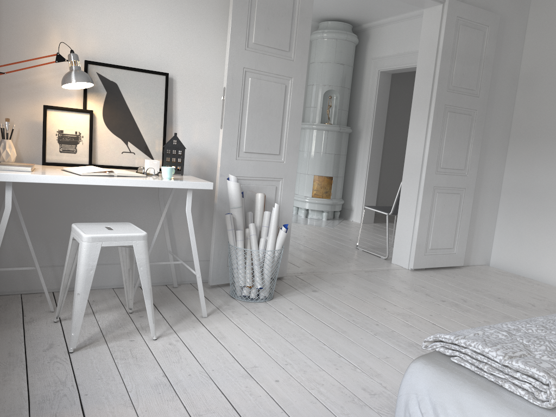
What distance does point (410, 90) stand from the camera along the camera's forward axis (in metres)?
8.00

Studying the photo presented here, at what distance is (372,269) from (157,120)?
2284 millimetres

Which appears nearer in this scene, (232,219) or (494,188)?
(232,219)

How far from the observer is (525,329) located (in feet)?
4.21

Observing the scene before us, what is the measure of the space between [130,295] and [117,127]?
3.31 feet

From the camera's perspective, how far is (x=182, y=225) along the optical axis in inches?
129

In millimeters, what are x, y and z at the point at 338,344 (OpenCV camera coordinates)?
(320, 728, 2545)

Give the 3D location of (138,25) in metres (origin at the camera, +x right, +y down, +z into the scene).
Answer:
(-0.85, -1.11, 2.93)

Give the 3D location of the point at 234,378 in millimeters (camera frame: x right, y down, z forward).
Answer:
(-189, 741, 2077)

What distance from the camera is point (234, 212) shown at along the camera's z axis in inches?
124

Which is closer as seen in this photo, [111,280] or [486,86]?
[111,280]

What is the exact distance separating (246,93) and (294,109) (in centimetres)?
43

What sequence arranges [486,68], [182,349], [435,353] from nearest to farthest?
[435,353] < [182,349] < [486,68]

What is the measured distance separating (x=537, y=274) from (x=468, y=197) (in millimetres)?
958

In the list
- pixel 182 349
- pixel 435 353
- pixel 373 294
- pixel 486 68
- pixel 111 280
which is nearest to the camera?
pixel 435 353

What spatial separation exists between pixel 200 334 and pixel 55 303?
0.90 meters

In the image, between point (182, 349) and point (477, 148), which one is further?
point (477, 148)

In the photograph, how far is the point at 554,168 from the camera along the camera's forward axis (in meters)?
4.36

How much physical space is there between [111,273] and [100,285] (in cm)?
10

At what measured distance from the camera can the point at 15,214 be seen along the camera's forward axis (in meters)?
2.77

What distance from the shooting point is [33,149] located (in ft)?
9.07

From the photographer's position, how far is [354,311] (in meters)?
3.09

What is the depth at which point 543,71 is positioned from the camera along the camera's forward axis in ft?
14.7
